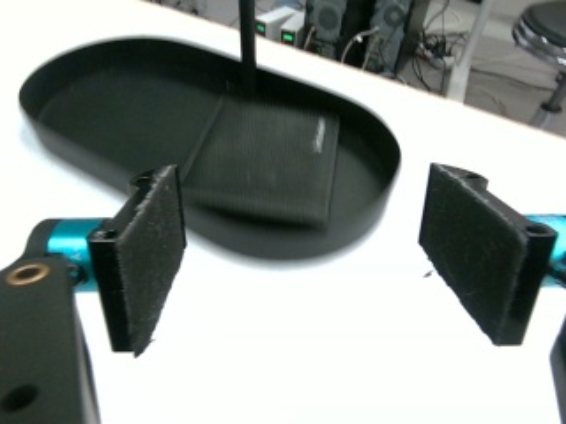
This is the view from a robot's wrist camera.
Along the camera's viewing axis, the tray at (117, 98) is 32.7 cm out.
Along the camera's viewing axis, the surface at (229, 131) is 27.8 cm out.
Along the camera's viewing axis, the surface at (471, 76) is 168.2 cm out.
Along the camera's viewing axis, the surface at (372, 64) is 161.7 cm out.
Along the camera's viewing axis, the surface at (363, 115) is 28.3 cm out.
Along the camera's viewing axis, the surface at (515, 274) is 7.8 cm out.
